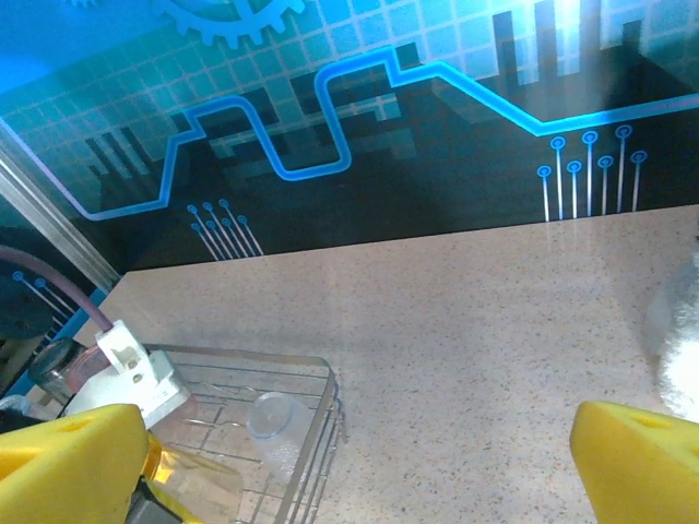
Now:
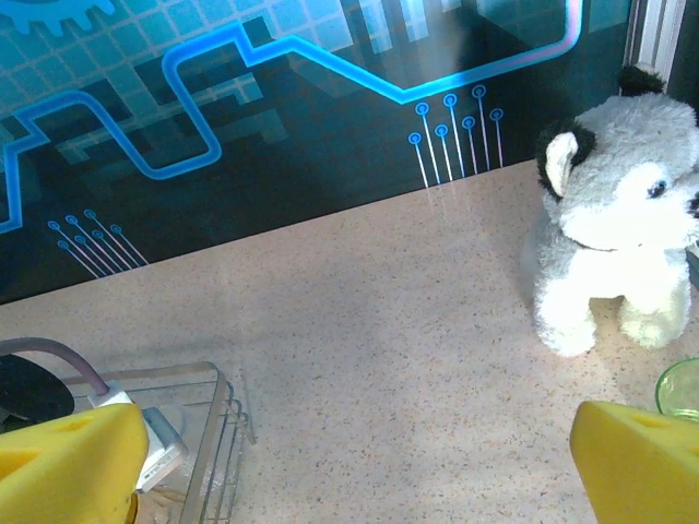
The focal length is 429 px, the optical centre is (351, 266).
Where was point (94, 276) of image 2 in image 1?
[214, 259]
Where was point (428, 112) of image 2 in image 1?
[564, 147]
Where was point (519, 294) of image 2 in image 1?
[640, 348]
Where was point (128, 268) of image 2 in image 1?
[245, 255]
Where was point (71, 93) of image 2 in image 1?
[232, 97]
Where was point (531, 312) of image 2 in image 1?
[654, 370]
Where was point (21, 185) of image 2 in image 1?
[174, 171]
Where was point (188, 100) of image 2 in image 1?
[331, 113]
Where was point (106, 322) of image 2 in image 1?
[221, 302]
